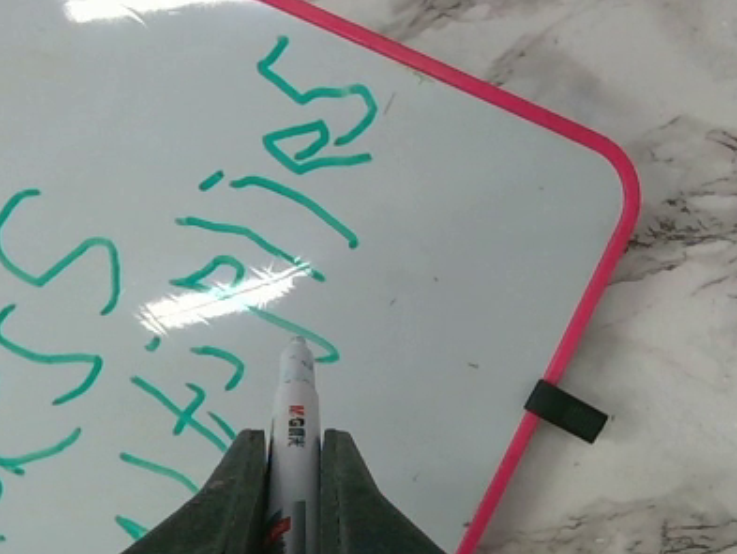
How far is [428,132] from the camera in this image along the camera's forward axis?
277 millimetres

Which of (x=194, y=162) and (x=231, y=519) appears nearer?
(x=231, y=519)

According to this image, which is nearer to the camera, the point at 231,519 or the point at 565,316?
the point at 231,519

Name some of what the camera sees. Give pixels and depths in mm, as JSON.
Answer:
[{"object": "marker", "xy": [295, 387], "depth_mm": 153}]

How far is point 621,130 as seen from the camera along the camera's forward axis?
31.9 cm

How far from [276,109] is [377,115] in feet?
0.12

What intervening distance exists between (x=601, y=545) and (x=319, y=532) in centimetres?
23.9

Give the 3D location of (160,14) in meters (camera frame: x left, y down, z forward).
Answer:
(0.076, -0.095, 0.273)

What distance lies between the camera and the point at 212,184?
27.7 cm

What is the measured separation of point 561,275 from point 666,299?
0.05 m

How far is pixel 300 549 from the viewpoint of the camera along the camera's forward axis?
89mm

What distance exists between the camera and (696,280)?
0.970ft

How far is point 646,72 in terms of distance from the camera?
319 millimetres

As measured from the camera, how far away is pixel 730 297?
0.29 meters

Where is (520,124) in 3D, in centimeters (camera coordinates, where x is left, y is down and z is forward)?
(-5.5, -5.5, 27.8)

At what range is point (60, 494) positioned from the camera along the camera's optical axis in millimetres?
284

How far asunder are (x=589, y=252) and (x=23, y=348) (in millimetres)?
220

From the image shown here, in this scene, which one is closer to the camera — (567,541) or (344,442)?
(344,442)
